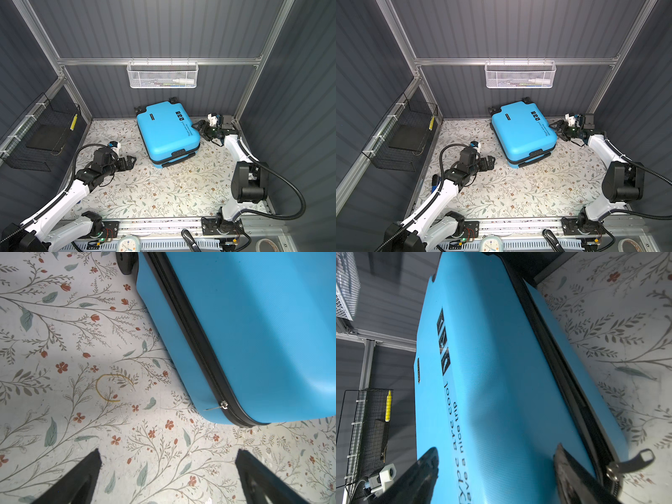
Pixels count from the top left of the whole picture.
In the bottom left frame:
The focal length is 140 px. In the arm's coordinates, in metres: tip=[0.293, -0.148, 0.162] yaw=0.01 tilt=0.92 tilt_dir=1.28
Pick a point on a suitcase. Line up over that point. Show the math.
Suitcase: at (324, 387)
Spot straight below the gripper: (131, 449)
Offset right in the image: about 0.127 m
Offset up in the image: about 0.050 m
Image right, in the arm's axes = (cos(yaw), sin(yaw)) = (cos(0.01), sin(0.01)) = (1.000, 0.010)
Image up, in the arm's axes = (-sin(yaw), cos(yaw)) = (-0.010, 1.000)
Move = offset right * image right + offset up * image up = 0.127 * (1.000, 0.010) + 0.050 * (-0.010, 1.000) = (0.127, 0.051) m
Target = tip + move = (0.293, -0.148) + (0.127, 0.051) = (0.420, -0.097) m
Length of the move = sqrt(0.127^2 + 0.051^2) = 0.137 m
Lined up to begin with (within 0.02 m)? 0.137 >= 0.02, so no
